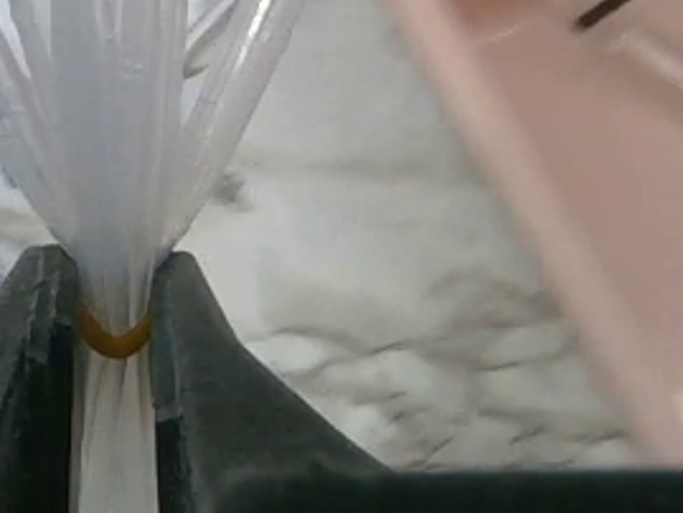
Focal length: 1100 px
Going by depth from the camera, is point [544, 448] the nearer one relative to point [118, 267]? no
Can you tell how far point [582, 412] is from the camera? around 0.403 m
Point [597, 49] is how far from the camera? around 0.410 m
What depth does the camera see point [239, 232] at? around 0.414 m
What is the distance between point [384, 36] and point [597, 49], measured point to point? around 0.076 m
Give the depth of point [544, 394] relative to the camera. around 0.404 m
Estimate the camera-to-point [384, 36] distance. around 0.419 m
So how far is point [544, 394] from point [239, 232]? around 0.121 m
